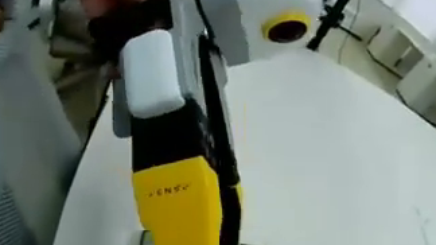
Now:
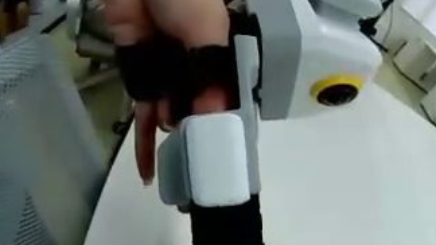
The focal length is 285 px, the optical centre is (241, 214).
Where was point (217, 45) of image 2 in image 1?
moved
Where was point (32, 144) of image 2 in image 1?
[9, 130]
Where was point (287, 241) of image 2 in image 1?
[256, 214]
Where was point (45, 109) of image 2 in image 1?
[20, 97]
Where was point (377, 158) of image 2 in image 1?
[346, 135]
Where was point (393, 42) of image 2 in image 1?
[366, 30]
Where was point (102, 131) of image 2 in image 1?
[77, 127]
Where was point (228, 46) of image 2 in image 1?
moved
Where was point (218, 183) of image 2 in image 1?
moved
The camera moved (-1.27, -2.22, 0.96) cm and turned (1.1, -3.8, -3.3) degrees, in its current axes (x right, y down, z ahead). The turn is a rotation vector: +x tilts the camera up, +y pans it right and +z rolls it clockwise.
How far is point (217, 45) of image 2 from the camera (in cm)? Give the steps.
Same point in image 1: it moved, so can't triangulate
Depth by eye ≈ 9.9 cm
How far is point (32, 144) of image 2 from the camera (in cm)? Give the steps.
Same point in image 1: (9, 130)
Lens distortion: too large to triangulate
Depth by eye ≈ 17.7 cm
